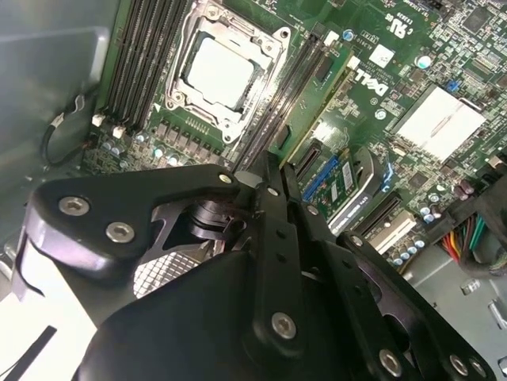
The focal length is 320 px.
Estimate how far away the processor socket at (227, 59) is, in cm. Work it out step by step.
True size ~ 8.3 cm
Opposite edges: (206, 120), (242, 18)
Size in pixels = sqrt((242 - 206)**2 + (120 - 18)**2) = 108 px
Distance from the camera = focal length * true size / size in pixels = 320 * 8.3 / 108 = 24.6 cm
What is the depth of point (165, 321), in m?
0.062
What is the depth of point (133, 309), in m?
0.062
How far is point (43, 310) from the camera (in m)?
0.078
